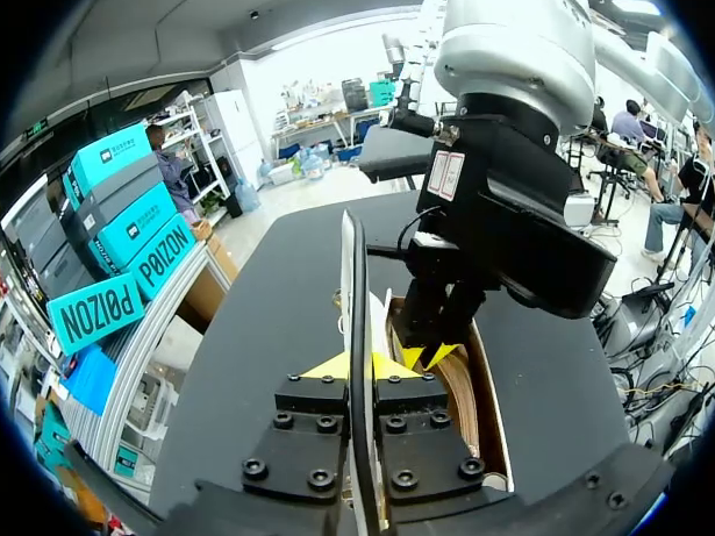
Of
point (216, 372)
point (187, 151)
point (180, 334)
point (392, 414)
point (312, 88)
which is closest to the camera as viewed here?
point (392, 414)

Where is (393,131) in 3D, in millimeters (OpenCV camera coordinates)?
(240, -917, 1468)

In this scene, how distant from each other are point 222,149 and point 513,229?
4448 mm

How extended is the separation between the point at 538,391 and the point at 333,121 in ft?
15.621

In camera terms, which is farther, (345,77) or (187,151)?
(345,77)

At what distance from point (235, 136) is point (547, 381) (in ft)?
15.271

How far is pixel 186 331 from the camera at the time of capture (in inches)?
39.65

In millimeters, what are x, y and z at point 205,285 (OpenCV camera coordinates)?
(-693, 80, 966)

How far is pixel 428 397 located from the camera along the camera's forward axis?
0.075 meters

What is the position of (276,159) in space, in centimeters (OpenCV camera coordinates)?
(-163.2, -215.6, 440.0)

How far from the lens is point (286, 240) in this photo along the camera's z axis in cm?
65.4

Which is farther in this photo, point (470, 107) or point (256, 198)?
point (256, 198)

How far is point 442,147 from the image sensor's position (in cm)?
12.2

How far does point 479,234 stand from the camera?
0.097 m

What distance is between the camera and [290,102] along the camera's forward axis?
402.0 centimetres

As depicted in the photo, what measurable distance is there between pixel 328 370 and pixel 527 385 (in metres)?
0.282

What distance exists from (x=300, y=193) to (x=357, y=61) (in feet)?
9.350

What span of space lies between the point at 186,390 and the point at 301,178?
13.495 ft

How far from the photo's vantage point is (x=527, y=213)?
7.4 cm

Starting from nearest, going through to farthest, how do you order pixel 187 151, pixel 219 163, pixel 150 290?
1. pixel 150 290
2. pixel 187 151
3. pixel 219 163

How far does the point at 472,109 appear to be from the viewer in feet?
0.327

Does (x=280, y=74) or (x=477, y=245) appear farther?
(x=280, y=74)

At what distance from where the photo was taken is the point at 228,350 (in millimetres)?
394
